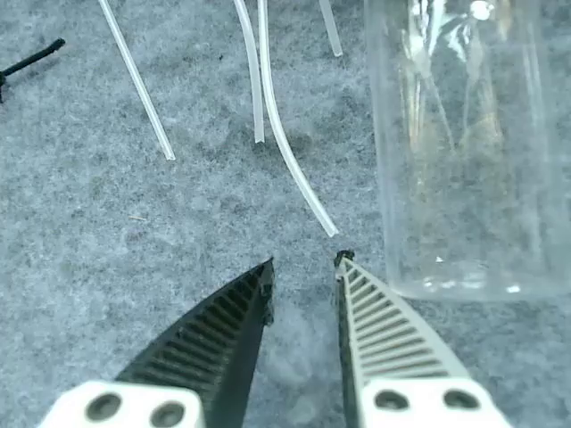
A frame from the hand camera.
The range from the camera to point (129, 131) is fifteen centimetres.
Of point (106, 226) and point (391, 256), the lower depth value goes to point (391, 256).
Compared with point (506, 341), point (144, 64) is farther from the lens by three centimetres.
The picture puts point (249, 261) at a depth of fourteen centimetres.
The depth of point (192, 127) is fourteen centimetres.
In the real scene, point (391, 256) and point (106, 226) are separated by ten centimetres, point to point.
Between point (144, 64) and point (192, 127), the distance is three centimetres.
